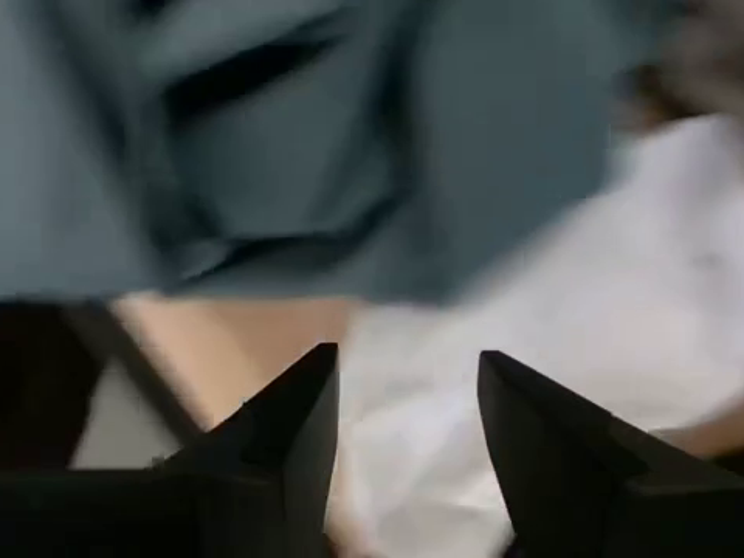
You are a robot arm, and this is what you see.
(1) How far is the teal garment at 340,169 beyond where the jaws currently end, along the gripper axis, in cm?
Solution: 0.7
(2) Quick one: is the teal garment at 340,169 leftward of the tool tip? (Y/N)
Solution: Y
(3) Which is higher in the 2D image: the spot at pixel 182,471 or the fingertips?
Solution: the fingertips
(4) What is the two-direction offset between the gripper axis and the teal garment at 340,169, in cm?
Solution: left: 1.6, up: 4.1
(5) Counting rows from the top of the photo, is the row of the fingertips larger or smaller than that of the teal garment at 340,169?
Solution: larger
